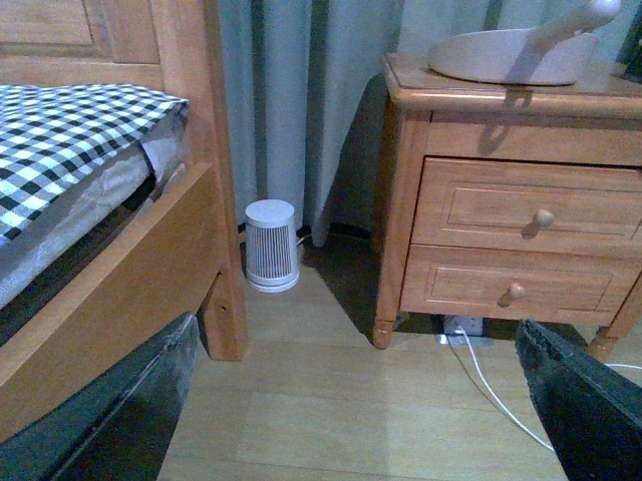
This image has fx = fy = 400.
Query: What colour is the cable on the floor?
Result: The cable on the floor is white.
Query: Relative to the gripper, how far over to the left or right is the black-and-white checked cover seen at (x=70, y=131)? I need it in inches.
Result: 8.3 to the left
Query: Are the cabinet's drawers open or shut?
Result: Shut
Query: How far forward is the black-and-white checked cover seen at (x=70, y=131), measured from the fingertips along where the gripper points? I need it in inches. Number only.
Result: 9.8
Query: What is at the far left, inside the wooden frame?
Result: A bed with a checked cover
